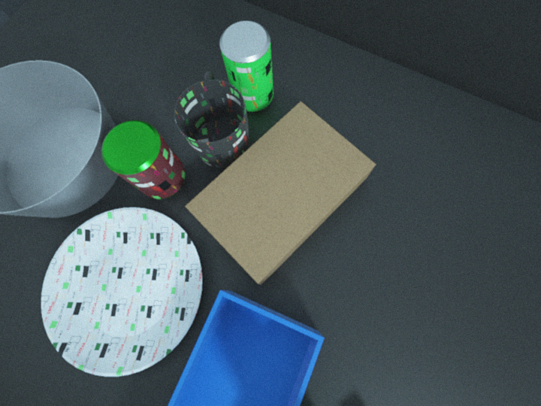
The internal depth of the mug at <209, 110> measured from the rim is 0.088 m.
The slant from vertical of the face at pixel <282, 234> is 90 degrees.
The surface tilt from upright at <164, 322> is 67 degrees.
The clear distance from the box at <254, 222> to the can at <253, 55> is 0.055 m.
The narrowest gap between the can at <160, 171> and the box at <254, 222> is 0.049 m.
